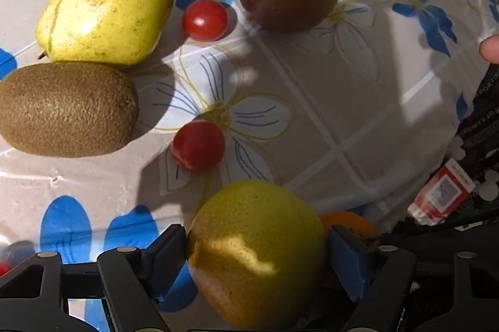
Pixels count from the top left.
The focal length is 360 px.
Query: To crop away whatever lies beyond the yellow-green pear, on the side opposite the kiwi, which edge of the image would you trim, right or left?
Result: right
Query: Going sideways from the left border of the picture to the yellow-green pear, would the path cross the kiwi's horizontal position?
Result: yes
